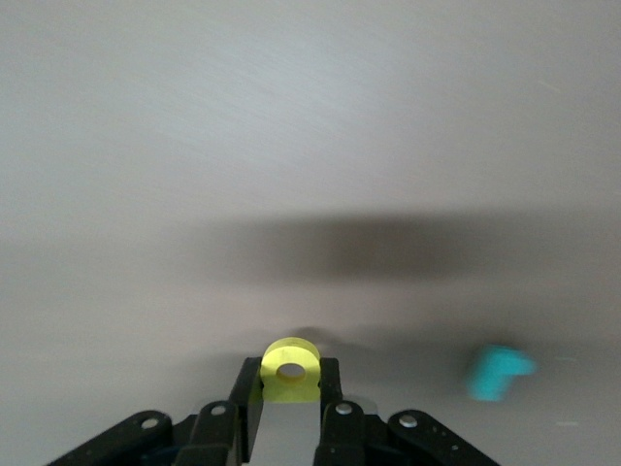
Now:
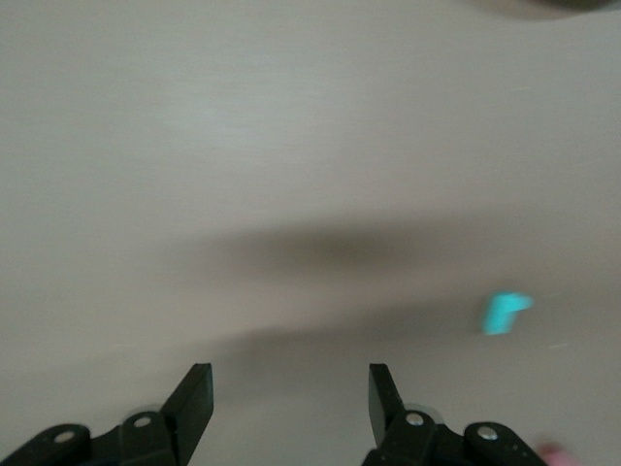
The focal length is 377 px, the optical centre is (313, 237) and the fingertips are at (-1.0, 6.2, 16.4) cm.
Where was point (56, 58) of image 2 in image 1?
out of view
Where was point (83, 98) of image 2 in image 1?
out of view
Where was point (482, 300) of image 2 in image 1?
[474, 352]
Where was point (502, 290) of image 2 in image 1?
[498, 344]
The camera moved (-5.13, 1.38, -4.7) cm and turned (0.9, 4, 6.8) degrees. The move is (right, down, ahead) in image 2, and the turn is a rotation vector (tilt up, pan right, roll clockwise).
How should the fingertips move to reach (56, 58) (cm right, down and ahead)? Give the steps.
In image 1: out of view, so can't triangulate
Depth ≈ 19.1 cm
Right of the camera ≈ -13.2 cm
Down from the camera ≈ -9.1 cm
From the fingertips = (right, down, depth) − fingertips = (-13.2, -9.1, 19.1) − (-1.0, 6.2, 16.4) = (-12.2, -15.3, 2.7) cm
Would closing now pinch that exact spot? no
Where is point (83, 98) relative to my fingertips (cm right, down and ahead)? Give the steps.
In image 1: out of view, so can't triangulate
Depth ≈ 19.5 cm
Right of the camera ≈ -12.0 cm
Down from the camera ≈ -7.3 cm
From the fingertips = (right, down, depth) − fingertips = (-12.0, -7.3, 19.5) − (-1.0, 6.2, 16.4) = (-11.0, -13.5, 3.1) cm
Would closing now pinch that exact spot? no
